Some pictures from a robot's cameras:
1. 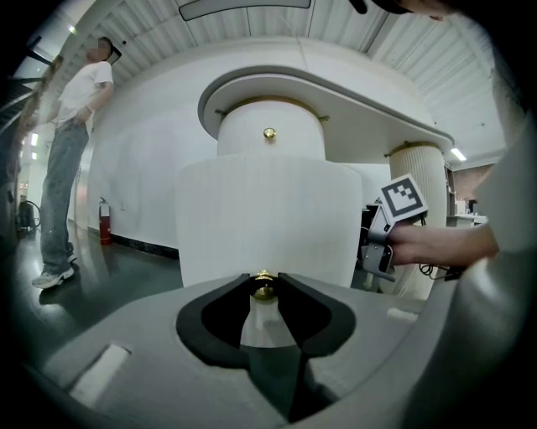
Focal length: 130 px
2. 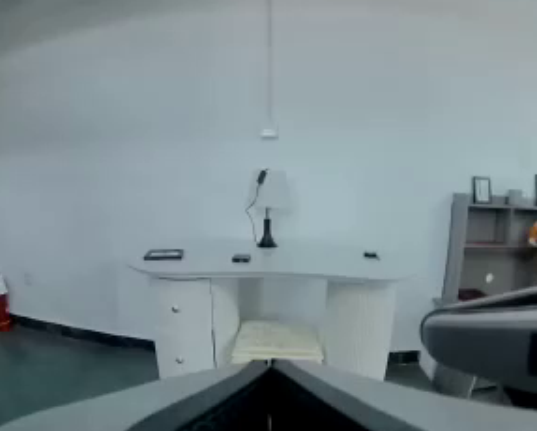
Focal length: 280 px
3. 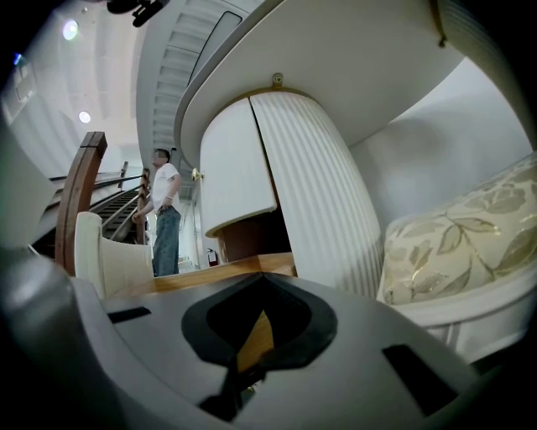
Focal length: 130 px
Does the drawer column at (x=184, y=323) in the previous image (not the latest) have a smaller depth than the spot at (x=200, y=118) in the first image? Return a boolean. False
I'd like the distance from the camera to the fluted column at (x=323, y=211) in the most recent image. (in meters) About 0.141 m
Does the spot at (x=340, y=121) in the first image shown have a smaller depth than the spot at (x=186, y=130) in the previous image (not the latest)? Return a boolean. True
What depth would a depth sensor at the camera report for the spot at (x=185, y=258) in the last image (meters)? About 3.813 m
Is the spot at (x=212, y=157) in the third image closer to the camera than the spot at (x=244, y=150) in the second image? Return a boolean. True
